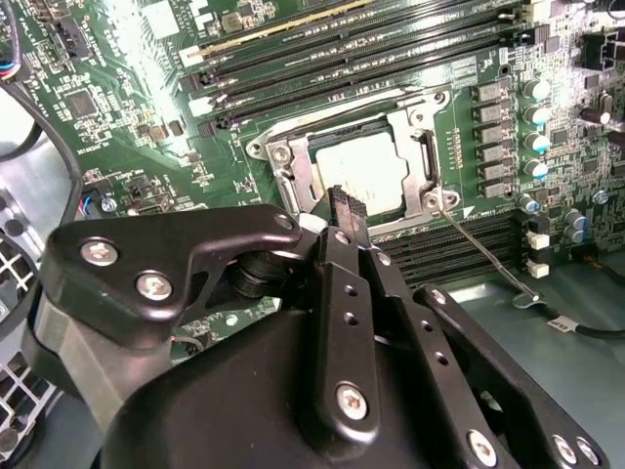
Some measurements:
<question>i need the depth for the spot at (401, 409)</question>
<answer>About 77 mm</answer>
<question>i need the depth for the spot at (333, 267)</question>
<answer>About 103 mm</answer>
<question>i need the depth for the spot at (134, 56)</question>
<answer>About 175 mm</answer>
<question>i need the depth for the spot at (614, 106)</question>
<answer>About 190 mm</answer>
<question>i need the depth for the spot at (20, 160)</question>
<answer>About 210 mm</answer>
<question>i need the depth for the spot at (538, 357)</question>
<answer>About 193 mm</answer>
